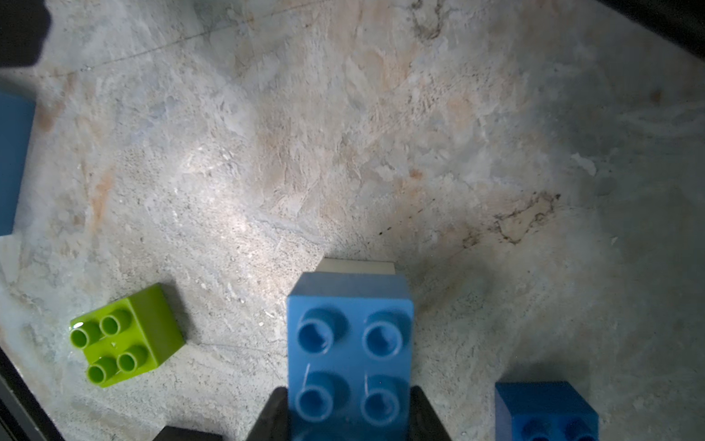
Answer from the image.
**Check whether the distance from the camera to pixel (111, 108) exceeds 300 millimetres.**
nope

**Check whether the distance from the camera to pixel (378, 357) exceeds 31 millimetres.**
yep

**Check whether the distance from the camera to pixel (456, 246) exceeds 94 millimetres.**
yep

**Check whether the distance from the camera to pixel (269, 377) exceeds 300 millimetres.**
nope

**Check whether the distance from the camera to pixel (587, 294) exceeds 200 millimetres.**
nope

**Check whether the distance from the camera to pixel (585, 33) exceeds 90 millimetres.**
yep

